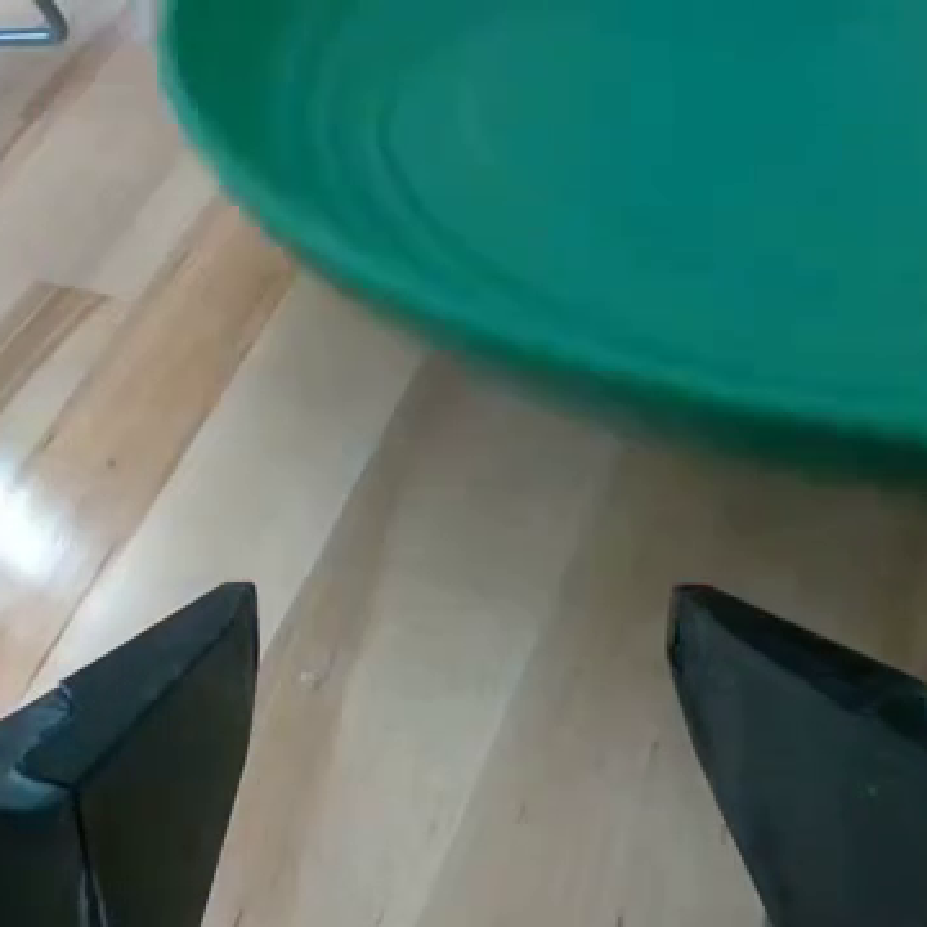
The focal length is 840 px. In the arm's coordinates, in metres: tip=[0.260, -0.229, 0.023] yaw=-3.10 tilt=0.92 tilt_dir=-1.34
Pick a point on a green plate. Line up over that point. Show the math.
Green plate: at (814, 220)
Spot straight below the gripper: (505, 696)
Gap right in the image ≈ 0.068 m
Gap up in the image ≈ 0.085 m
Image right, in the arm's axes = (cos(yaw), sin(yaw)) = (cos(-3.10), sin(-3.10)) = (-0.999, -0.042)
Image up, in the arm's axes = (-sin(yaw), cos(yaw)) = (0.042, -0.999)
Move = gap right × image right + gap up × image up = 0.068 × (-0.999, -0.042) + 0.085 × (0.042, -0.999) = (-0.064, -0.088) m
Target = tip + move = (0.260, -0.229) + (-0.064, -0.088) = (0.196, -0.317) m
Length of the move = √((-0.064)² + (-0.088)²) = 0.109 m
Lined up before the move (within 0.02 m)? 0.109 ≥ 0.02, so no
